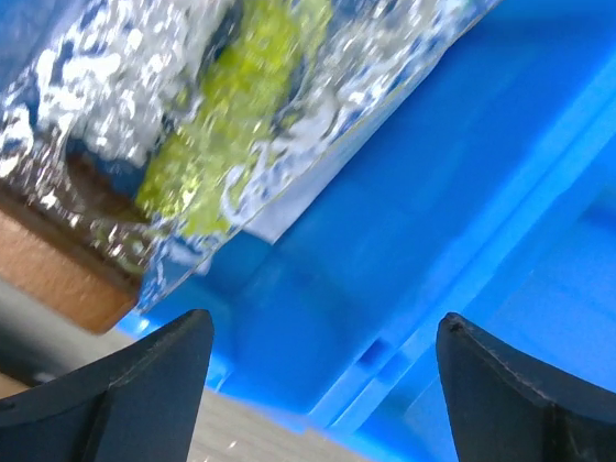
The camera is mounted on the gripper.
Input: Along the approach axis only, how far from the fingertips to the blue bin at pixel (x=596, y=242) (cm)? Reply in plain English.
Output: Approximately 11.6 cm.
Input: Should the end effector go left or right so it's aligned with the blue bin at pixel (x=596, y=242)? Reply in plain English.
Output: It's right for the blue bin at pixel (x=596, y=242).
